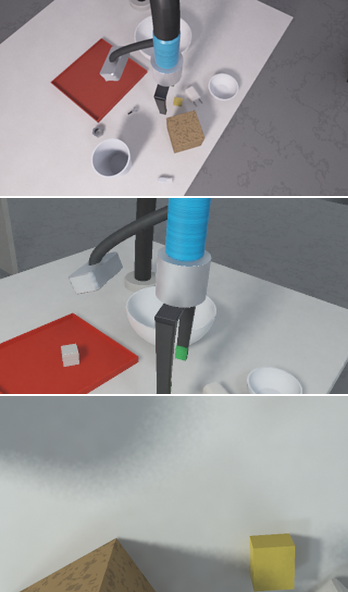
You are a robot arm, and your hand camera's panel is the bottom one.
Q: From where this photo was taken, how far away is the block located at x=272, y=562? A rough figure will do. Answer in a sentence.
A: The camera is 225 mm from the block located at x=272, y=562.
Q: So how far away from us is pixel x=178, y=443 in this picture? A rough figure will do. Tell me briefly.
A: Estimated at 219 mm.
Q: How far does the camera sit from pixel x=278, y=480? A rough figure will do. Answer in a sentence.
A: I'd say 225 mm.
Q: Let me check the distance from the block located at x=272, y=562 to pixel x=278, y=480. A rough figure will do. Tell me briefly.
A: Close to 41 mm.
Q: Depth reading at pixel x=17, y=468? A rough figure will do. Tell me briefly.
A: 226 mm or so.
